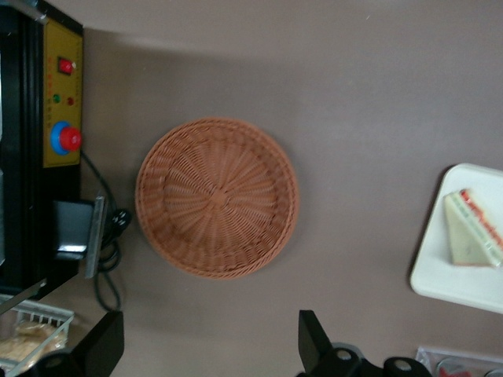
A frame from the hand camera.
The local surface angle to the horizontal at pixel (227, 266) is 49°.
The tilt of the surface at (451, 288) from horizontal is 1°.
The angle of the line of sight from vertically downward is 9°.
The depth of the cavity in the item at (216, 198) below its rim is 4.2 centimeters.
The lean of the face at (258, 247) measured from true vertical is 47°.
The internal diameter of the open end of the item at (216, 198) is 27.1 centimeters.
